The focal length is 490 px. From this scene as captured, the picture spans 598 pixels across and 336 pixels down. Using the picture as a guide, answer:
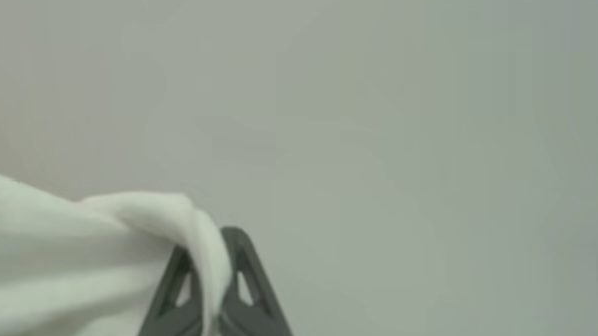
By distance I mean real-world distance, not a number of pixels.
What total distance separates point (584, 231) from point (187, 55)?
33.0 cm

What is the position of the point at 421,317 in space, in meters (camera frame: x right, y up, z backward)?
(0.096, -0.119, -0.399)

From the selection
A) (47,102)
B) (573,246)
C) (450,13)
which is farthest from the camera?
(573,246)

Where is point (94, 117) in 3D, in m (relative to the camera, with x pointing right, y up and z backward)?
(-0.143, 0.037, -0.327)

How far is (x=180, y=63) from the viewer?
1.096ft

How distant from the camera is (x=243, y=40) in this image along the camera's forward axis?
13.38 inches

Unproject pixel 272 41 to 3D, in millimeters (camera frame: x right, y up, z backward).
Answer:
(-19, 86, -344)

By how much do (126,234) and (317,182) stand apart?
0.859ft

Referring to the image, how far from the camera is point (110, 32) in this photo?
0.322 metres

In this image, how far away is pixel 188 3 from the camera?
329mm

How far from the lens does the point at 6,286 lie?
0.103 metres

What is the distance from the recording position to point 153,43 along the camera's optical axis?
1.077ft

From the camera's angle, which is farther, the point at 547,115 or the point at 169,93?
the point at 547,115

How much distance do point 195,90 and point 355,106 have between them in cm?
11.3

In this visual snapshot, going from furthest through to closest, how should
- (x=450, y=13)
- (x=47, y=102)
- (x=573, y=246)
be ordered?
(x=573, y=246)
(x=450, y=13)
(x=47, y=102)

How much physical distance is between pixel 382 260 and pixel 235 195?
124 millimetres

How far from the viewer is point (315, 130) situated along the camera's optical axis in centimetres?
35.9

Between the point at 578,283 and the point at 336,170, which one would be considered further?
the point at 578,283

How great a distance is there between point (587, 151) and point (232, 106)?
0.265 m

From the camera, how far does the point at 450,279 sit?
39.8 centimetres

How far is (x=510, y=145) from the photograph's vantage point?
0.388 metres

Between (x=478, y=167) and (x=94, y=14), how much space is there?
0.964ft
